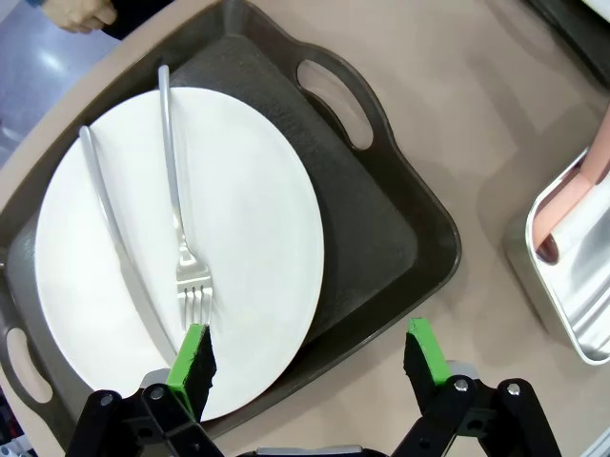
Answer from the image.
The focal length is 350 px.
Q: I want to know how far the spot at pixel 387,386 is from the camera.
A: About 22.8 cm.
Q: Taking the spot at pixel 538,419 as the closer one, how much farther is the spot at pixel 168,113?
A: About 17.2 cm.
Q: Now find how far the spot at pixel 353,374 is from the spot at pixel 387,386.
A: About 2.7 cm.
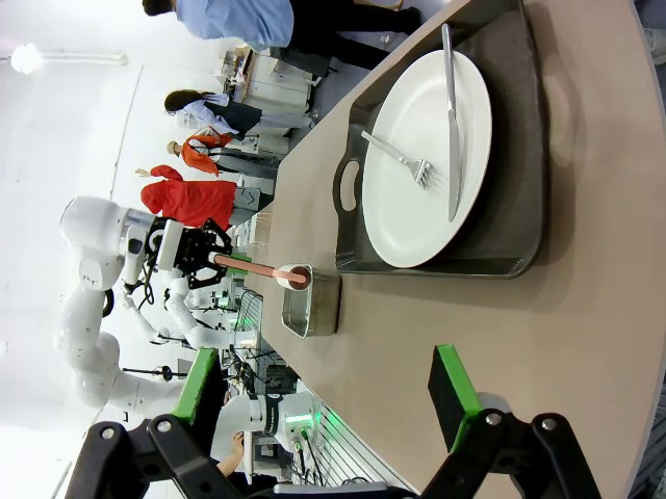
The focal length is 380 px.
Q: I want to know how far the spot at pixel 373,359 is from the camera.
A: About 51.0 cm.
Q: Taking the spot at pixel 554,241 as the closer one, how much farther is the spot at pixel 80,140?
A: About 357.7 cm.
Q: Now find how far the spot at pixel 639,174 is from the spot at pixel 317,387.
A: About 63.1 cm.
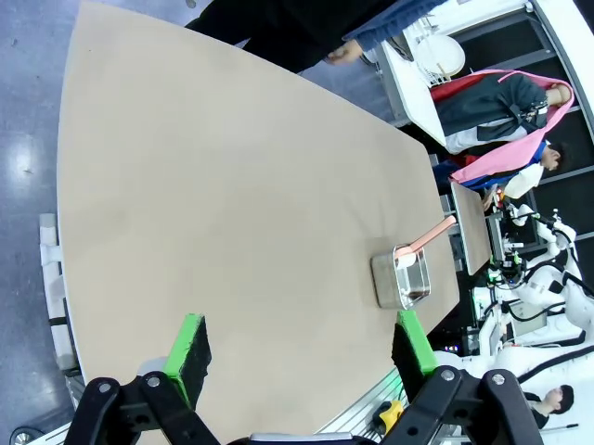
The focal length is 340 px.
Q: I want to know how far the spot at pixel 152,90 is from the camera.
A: About 34.9 cm.
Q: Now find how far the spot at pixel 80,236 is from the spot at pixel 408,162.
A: About 91.7 cm.
